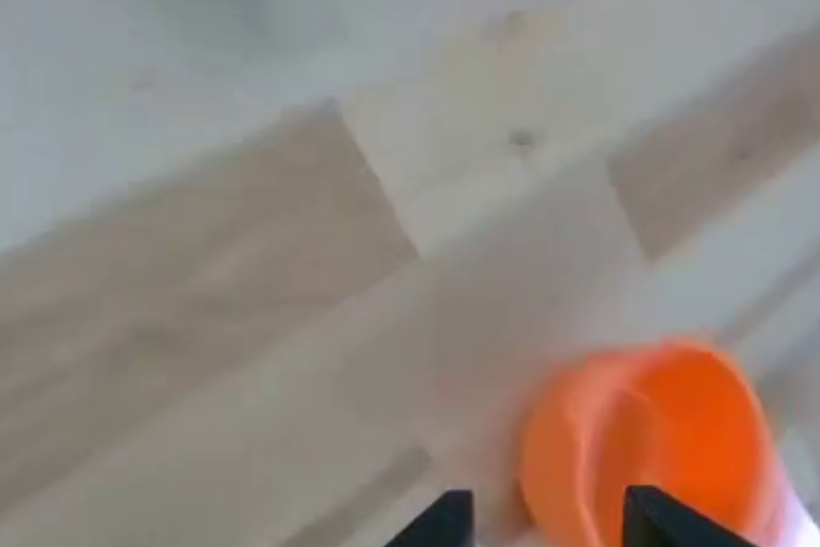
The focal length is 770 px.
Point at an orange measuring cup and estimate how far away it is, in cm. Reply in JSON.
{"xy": [647, 417], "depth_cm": 27.4}
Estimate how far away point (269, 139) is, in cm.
21.8
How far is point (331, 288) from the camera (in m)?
0.231
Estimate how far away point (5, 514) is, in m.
0.188
